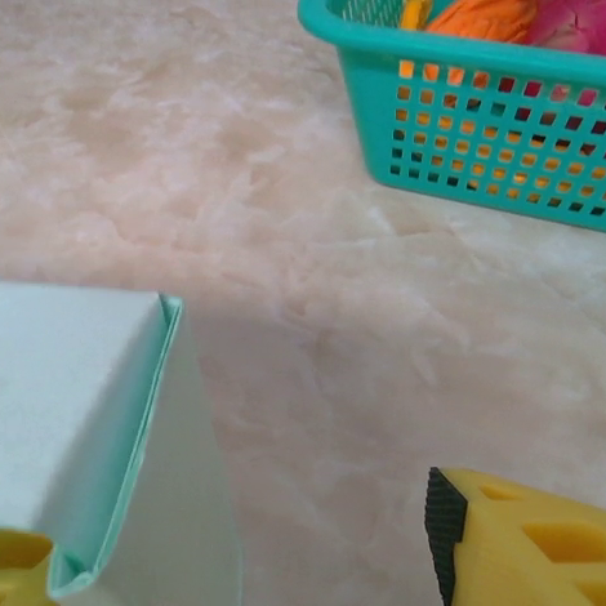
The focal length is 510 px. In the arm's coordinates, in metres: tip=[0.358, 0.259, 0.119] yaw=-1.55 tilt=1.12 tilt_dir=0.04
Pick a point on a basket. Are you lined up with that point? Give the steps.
Basket: pixel (583, 141)
Where the gripper would land, going straight down: (310, 592)
Error right in the image: about 0.126 m
Error up in the image: about 0.160 m
Image right, in the arm's axes = (cos(yaw), sin(yaw)) = (cos(-1.55), sin(-1.55)) = (0.021, -1.000)
Image up, in the arm's axes = (-sin(yaw), cos(yaw)) = (1.000, 0.021)
Move = error right * image right + error up * image up = 0.126 * (0.021, -1.000) + 0.160 * (1.000, 0.021) = (0.163, -0.123) m
Target = tip + move = (0.358, 0.259) + (0.163, -0.123) = (0.521, 0.136) m
Distance to move = sqrt(0.163^2 + (-0.123)^2) = 0.204 m
Lined up (within 0.02 m)? 0.204 >= 0.02, so no
